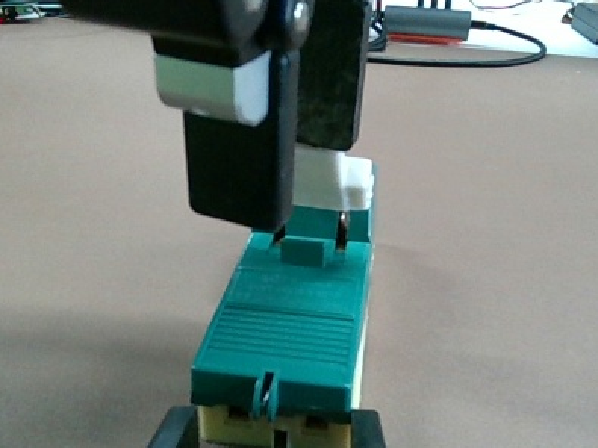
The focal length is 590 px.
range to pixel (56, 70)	490 mm
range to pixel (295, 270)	189 mm
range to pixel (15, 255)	250 mm
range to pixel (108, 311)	218 mm
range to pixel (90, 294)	226 mm
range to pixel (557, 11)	830 mm
